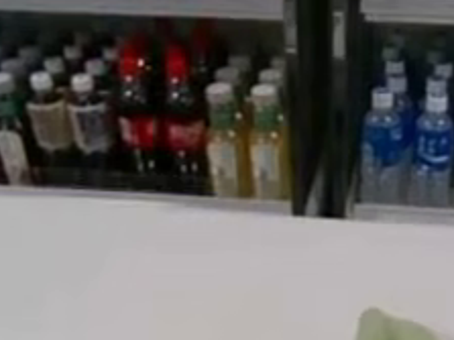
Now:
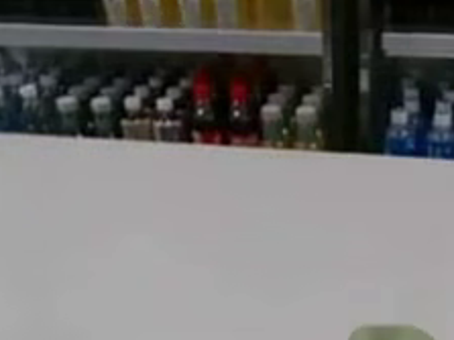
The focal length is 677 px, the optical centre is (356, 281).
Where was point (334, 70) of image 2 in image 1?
[299, 39]
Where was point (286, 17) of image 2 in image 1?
out of view
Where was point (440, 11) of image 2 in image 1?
out of view
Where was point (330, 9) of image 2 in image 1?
out of view
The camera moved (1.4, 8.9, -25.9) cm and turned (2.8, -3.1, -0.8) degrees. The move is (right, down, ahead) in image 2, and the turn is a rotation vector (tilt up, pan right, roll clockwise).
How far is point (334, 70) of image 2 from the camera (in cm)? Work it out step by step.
In image 1: (299, 39)
Lens distortion: small
With the camera's turn undone = (299, 39) rotated by (-2.8, 3.1, 0.8) degrees = (339, 76)
Disparity in y = 76 - 70 = 6 px, too small to triangulate
Depth by eye ≈ 115.7 cm
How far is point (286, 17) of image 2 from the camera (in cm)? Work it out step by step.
In image 1: out of view, so can't triangulate
Depth by eye ≈ 123.3 cm
